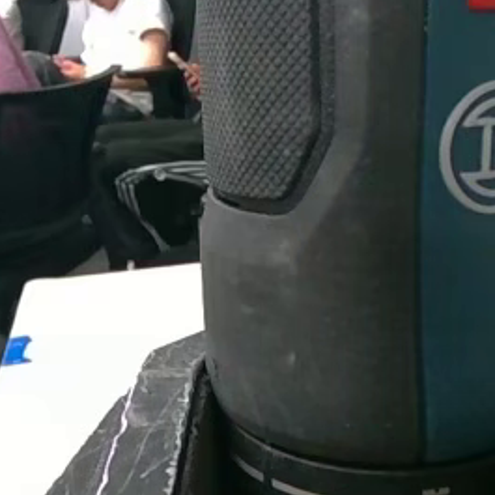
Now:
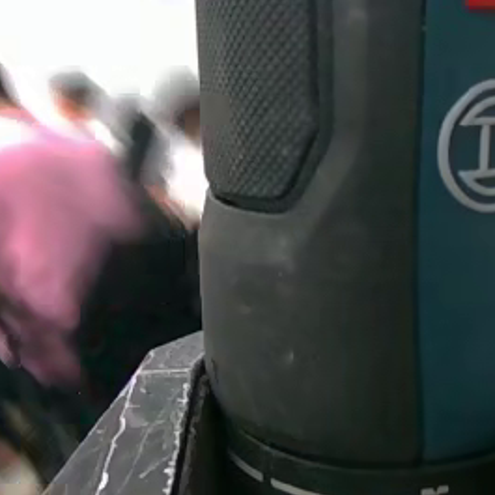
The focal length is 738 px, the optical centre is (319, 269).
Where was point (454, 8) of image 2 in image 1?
on the gripper
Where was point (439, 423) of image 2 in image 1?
on the gripper
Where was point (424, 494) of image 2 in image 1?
moved
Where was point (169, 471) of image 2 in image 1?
on the gripper
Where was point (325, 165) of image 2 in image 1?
moved
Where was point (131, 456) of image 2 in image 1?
on the gripper
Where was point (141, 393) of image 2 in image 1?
on the gripper
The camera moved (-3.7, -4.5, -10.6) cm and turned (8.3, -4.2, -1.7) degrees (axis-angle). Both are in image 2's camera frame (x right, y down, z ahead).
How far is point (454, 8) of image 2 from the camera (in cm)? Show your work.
In image 1: it moves with the camera, so can't triangulate
Depth ≈ 5.8 cm
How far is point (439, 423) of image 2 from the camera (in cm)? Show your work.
In image 1: it moves with the camera, so can't triangulate
Depth ≈ 6.9 cm
